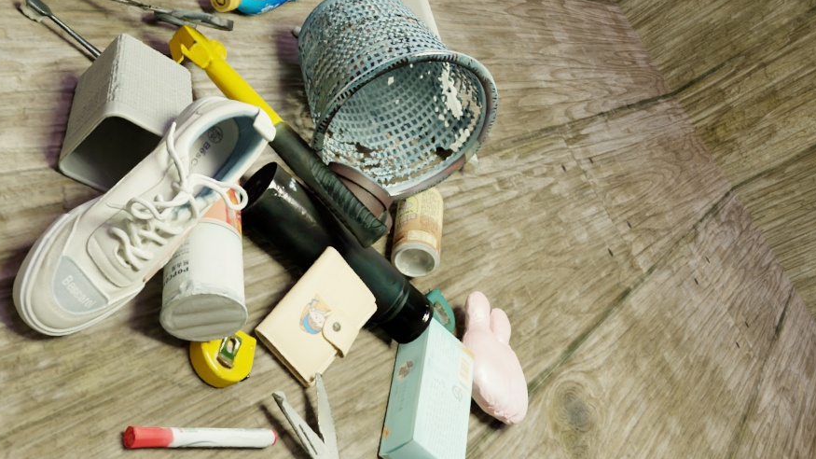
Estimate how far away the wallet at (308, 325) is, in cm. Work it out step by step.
Edge pixels: (358, 276), (282, 362)
Physical size across the view ≈ 11.1 cm
Apparent size = sqrt((358 - 282)^2 + (362 - 276)^2) = 115 px
Focal length ≈ 860 px
Depth = focal length * physical size / apparent size = 860 * 11.1 / 115 = 83.0 cm
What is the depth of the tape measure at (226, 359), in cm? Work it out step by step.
Edge pixels: (189, 356), (254, 356)
Physical size across the view ≈ 5.7 cm
Apparent size = 254 - 189 = 65 px
Depth = focal length * physical size / apparent size = 860 * 5.7 / 65 = 75.4 cm
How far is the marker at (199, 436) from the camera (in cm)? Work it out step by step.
Edge pixels: (121, 437), (277, 437)
Physical size across the view ≈ 12.6 cm
Apparent size = 277 - 121 = 156 px
Depth = focal length * physical size / apparent size = 860 * 12.6 / 156 = 69.5 cm
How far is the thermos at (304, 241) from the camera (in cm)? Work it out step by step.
Edge pixels: (246, 182), (423, 331)
Physical size across the view ≈ 24.6 cm
Apparent size = sqrt((423 - 246)^2 + (331 - 182)^2) = 231 px
Depth = focal length * physical size / apparent size = 860 * 24.6 / 231 = 91.6 cm
